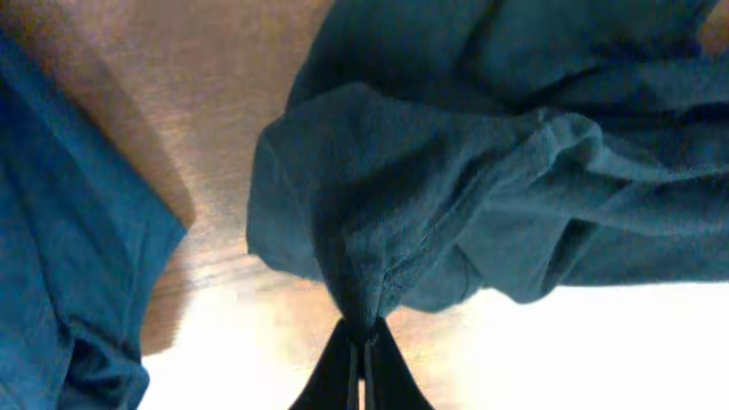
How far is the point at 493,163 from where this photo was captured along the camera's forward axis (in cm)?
15.7

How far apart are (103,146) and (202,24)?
6.9 centimetres

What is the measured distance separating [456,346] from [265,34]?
194 mm

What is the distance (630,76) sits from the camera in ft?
0.553

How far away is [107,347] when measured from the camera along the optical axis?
16.4 cm

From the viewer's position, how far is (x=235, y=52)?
16.5 centimetres

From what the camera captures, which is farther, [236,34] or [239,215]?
[239,215]

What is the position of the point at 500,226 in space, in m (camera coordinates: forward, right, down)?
(0.180, 0.066, 0.010)

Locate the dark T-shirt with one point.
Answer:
[457,171]

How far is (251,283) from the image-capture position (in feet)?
0.643

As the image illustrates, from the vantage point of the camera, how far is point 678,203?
181 millimetres

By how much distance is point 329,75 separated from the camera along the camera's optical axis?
0.166 m

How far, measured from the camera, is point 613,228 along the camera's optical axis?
0.624 feet

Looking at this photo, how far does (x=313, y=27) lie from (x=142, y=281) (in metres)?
0.143

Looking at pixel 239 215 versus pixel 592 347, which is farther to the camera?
pixel 592 347

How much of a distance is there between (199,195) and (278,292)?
64 millimetres

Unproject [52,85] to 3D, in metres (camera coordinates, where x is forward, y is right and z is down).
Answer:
(0.152, -0.130, -0.050)
